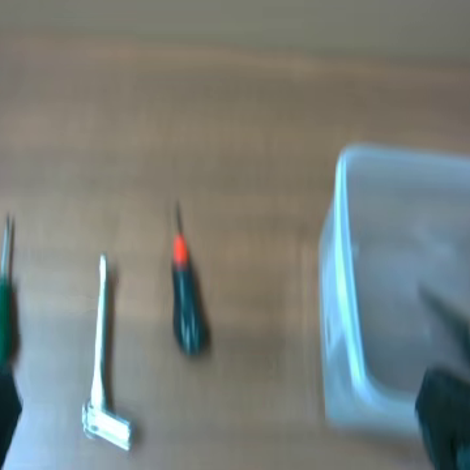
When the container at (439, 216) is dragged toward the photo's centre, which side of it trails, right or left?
right
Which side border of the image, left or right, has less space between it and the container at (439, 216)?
right
